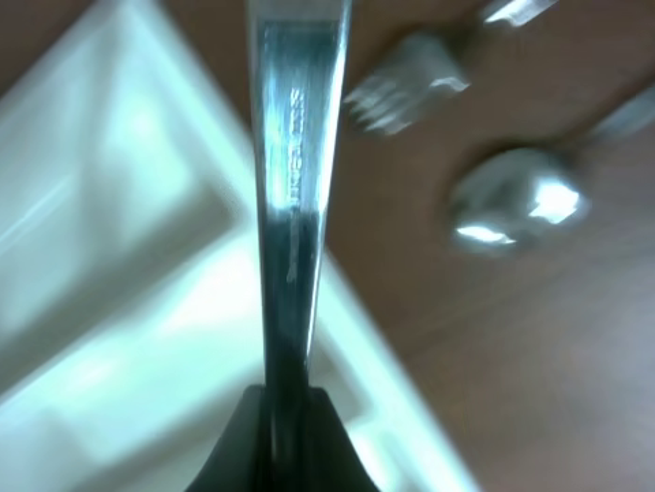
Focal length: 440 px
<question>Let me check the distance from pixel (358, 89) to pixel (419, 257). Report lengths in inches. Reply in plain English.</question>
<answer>The vector from pixel (358, 89) to pixel (419, 257) has a length of 3.6 in.</answer>
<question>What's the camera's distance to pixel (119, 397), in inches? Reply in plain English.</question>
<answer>From the lens, pixel (119, 397) is about 10.4 in away.</answer>
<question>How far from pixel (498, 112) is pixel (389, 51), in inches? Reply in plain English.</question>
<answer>Pixel (389, 51) and pixel (498, 112) are 2.4 in apart.</answer>
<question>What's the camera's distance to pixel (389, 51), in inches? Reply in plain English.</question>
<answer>The camera sees pixel (389, 51) at a depth of 8.7 in.</answer>
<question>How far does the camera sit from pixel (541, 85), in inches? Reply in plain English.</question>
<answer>Pixel (541, 85) appears at a camera distance of 8.5 in.</answer>
